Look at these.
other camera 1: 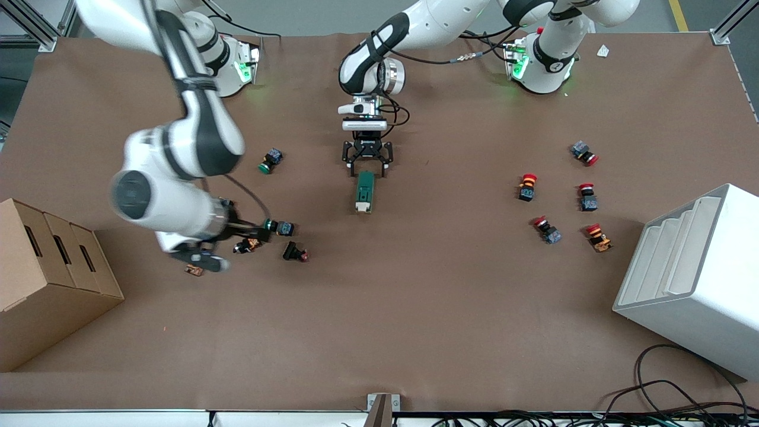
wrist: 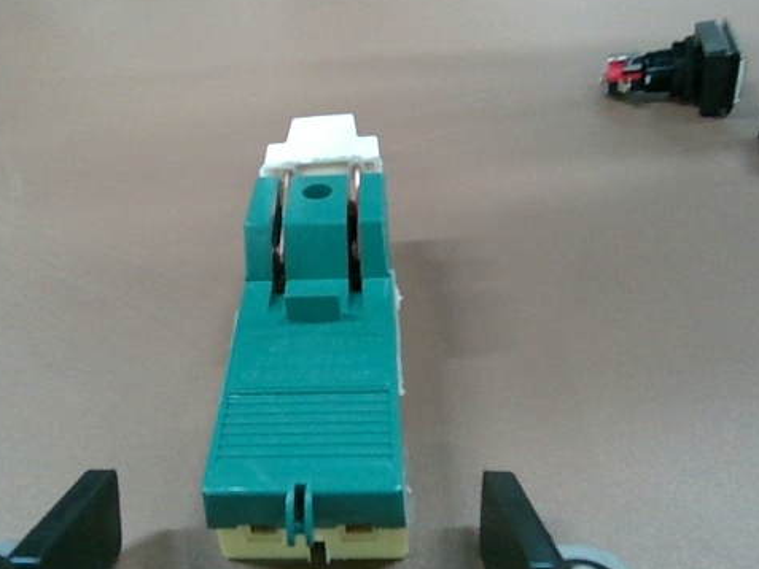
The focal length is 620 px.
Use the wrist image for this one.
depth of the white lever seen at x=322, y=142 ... 0.208 m
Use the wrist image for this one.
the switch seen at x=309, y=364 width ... 0.044 m
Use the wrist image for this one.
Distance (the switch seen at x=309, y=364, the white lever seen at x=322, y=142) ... 0.086 m
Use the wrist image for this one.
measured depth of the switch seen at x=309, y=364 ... 0.154 m
